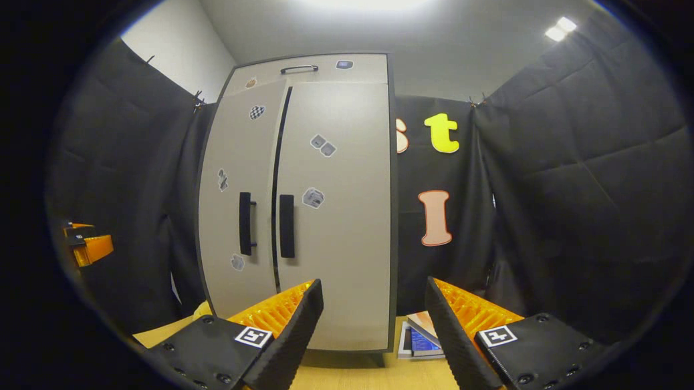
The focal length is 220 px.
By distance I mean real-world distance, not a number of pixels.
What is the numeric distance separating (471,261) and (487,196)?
1.348 ft

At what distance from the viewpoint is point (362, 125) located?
46.5cm

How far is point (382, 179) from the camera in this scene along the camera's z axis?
456 millimetres

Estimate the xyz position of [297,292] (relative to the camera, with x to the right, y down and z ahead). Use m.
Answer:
(-0.035, 0.073, 0.126)

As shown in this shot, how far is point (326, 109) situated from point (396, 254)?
41.1 centimetres

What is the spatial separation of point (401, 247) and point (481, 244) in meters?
0.442

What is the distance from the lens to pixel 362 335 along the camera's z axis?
0.418 m

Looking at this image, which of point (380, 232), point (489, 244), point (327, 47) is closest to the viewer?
point (380, 232)

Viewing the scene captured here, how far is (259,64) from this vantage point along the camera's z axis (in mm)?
537

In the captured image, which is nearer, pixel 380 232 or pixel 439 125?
pixel 380 232

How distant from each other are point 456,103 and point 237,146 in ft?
4.061

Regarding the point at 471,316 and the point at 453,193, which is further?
the point at 453,193

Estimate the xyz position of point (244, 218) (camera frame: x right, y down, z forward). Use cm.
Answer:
(-23.2, 5.8, 43.7)

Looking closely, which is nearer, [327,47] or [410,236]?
[410,236]

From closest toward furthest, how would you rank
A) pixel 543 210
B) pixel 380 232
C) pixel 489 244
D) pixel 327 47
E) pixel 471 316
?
pixel 471 316
pixel 380 232
pixel 543 210
pixel 489 244
pixel 327 47

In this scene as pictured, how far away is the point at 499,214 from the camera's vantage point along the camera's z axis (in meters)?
0.899

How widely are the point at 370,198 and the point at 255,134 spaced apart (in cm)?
33.4

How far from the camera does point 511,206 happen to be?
77.9 cm

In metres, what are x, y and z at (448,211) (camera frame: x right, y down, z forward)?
(0.521, 0.098, 1.004)

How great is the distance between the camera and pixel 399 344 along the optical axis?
545 mm

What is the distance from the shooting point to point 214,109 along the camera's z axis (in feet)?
1.656

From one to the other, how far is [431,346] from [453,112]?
4.356ft

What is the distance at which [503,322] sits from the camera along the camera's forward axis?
64mm
